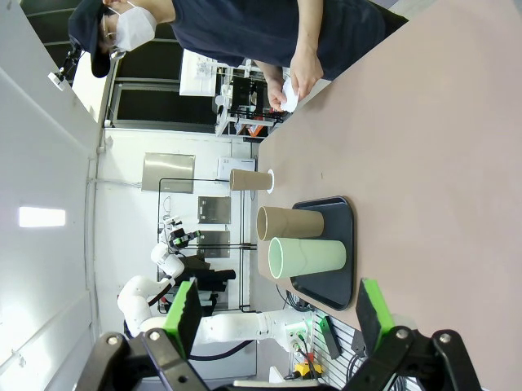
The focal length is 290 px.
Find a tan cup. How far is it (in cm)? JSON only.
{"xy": [276, 221], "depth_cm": 68.3}
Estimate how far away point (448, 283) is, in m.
0.36
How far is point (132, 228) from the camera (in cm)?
423.7
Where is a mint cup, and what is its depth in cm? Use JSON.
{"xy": [292, 257], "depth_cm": 58.1}
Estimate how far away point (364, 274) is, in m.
0.57
